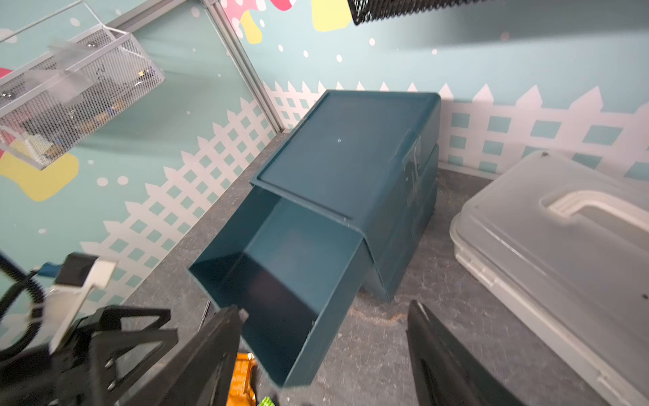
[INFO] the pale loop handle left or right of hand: Right.
